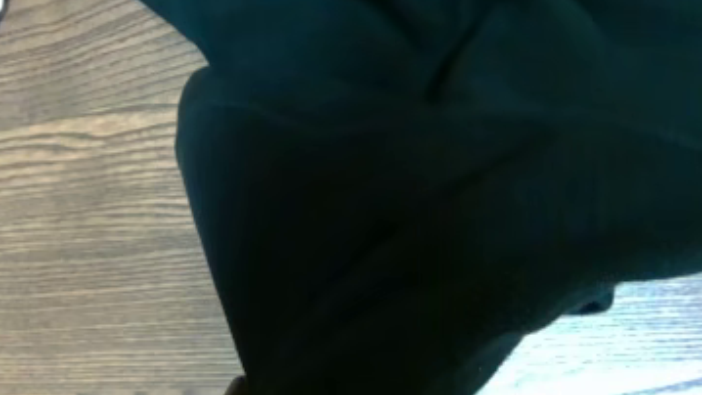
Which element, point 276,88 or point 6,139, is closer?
point 276,88

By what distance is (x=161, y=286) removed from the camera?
346 millimetres

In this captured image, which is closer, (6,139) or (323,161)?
(323,161)

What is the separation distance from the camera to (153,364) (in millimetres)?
357

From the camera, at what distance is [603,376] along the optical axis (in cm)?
32.8

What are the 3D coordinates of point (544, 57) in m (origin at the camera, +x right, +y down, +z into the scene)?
(0.079, -0.058, 0.271)

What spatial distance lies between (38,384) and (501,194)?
29.5cm

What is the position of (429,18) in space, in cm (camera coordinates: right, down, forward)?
(3.3, -7.8, 27.9)

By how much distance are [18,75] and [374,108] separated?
20.1 cm

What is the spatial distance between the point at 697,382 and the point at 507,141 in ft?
0.525

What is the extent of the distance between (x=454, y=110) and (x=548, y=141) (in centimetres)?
4.0

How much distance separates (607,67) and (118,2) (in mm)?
233

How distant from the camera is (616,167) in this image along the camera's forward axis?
0.269m

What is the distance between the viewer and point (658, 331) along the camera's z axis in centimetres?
32.1

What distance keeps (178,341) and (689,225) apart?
256mm

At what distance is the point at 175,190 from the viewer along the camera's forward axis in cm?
33.3

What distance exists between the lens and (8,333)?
365 mm

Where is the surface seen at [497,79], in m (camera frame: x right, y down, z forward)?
(0.061, -0.050, 0.275)

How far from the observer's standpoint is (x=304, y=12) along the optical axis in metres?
0.280

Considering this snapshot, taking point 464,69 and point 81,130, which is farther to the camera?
point 81,130

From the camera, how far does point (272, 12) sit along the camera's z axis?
28.2cm
